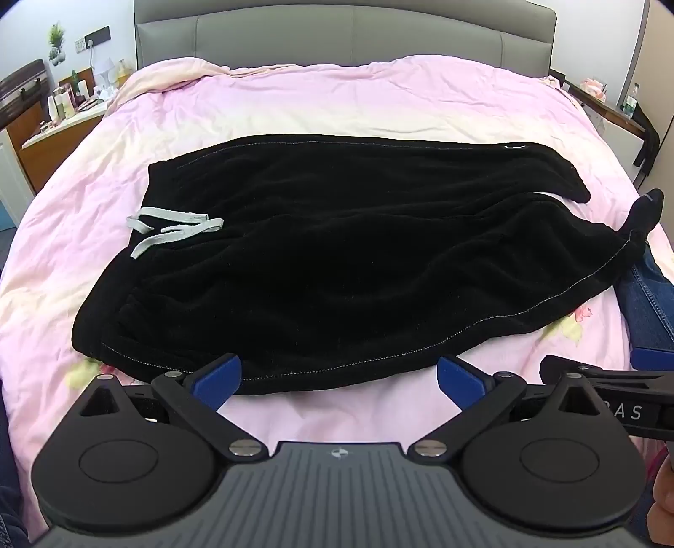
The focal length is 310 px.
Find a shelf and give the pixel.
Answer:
(605, 109)

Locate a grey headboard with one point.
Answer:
(337, 33)

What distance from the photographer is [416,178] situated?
47.0cm

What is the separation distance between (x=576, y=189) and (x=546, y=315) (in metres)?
0.410

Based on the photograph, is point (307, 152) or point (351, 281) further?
point (307, 152)

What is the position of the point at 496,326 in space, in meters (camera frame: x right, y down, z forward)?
(0.170, 0.050, 0.306)

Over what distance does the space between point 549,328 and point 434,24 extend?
1.251m

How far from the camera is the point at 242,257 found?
0.356 m

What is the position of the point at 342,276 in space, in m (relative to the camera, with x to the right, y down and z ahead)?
(0.003, -0.004, 0.363)

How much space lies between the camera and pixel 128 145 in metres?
0.571

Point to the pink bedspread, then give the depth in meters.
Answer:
(337,110), 0.680 meters

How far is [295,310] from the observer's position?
1.093ft

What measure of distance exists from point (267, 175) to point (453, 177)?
30.5 cm

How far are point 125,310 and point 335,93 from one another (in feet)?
2.428

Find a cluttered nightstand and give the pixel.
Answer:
(63, 110)

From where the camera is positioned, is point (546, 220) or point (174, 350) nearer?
point (174, 350)

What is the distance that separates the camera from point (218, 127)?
60.1 cm

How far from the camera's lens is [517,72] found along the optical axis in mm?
1014

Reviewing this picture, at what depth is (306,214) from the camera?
0.421 meters

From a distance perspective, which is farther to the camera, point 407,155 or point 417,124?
point 417,124

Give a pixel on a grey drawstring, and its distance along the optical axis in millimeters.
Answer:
(172, 229), 394 millimeters

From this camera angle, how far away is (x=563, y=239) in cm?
40.0
